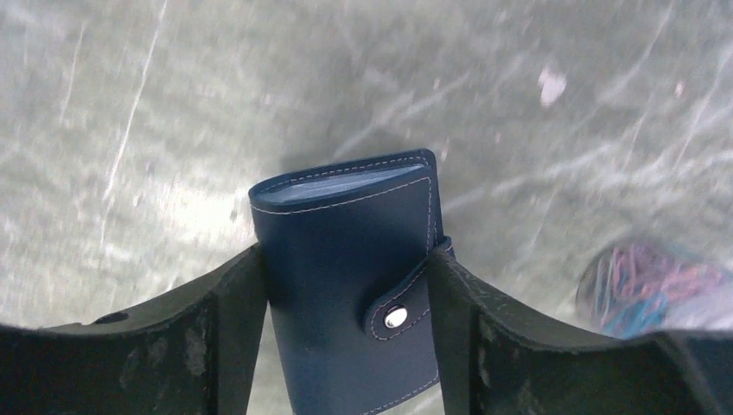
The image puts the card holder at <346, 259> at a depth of 13.2 cm.
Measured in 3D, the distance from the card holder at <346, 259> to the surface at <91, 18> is 12.4 cm.
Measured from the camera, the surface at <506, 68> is 14.2 cm away.
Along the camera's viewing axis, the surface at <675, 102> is 14.9 cm out.
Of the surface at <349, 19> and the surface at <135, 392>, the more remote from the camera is the surface at <349, 19>.
